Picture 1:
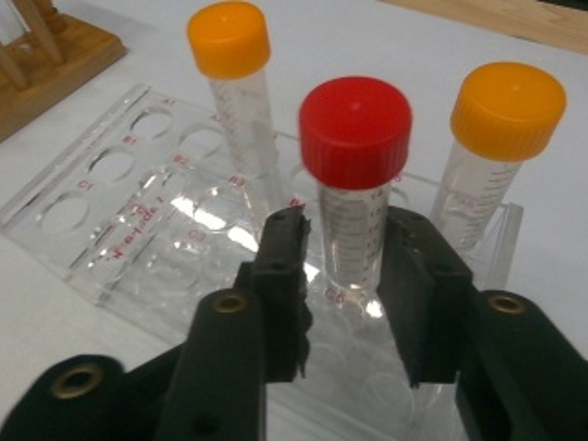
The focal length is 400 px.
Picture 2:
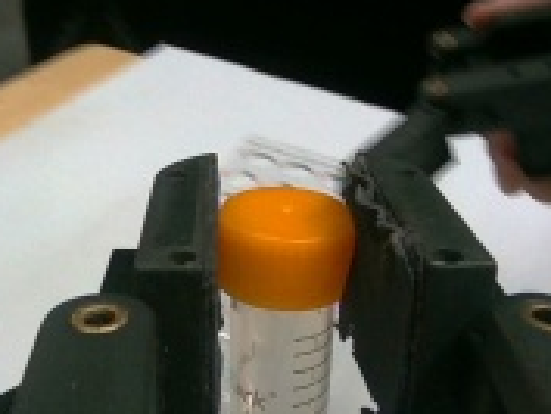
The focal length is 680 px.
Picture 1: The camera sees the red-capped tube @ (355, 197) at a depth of 2.6 in.
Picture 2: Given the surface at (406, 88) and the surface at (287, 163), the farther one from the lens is the surface at (406, 88).
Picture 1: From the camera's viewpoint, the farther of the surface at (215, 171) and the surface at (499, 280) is the surface at (215, 171).
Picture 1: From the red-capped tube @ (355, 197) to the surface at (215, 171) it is 3.4 in.
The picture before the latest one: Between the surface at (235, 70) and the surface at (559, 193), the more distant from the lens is the surface at (559, 193).
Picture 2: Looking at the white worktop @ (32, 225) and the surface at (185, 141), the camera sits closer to the white worktop @ (32, 225).
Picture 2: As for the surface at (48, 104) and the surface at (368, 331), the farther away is the surface at (48, 104).
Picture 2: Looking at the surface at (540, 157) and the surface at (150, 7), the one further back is the surface at (150, 7).
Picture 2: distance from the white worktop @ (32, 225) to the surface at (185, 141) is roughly 5.9 in
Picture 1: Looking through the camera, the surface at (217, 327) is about 2.5 in away.
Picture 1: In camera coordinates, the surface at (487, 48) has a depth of 11.1 in.
